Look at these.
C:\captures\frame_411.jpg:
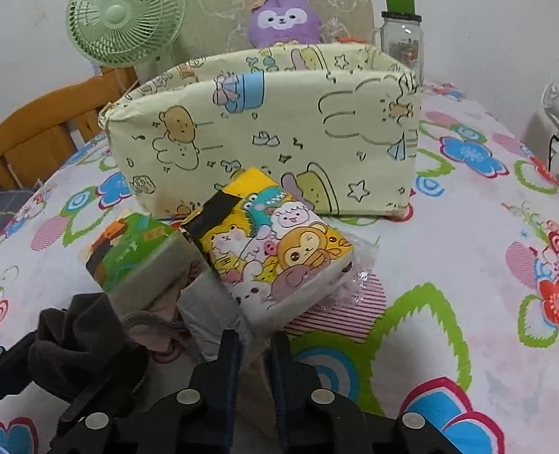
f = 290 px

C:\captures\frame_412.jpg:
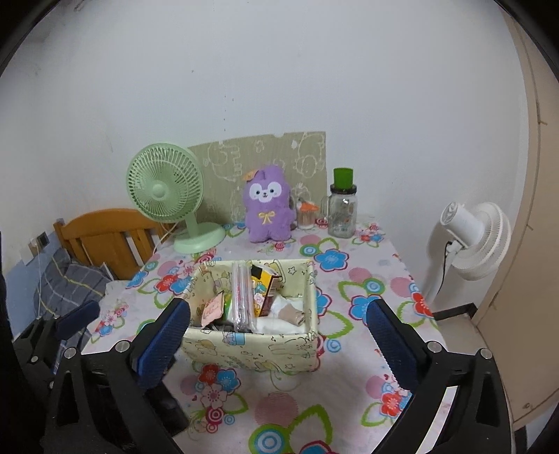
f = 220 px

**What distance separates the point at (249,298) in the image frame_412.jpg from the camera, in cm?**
Approx. 30.5 cm.

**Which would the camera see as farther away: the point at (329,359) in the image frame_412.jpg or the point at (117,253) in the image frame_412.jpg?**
The point at (117,253) in the image frame_412.jpg.

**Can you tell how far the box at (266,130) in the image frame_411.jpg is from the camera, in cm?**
Approx. 15.7 cm.

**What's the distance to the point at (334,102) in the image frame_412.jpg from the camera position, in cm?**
Approx. 52.0 cm.

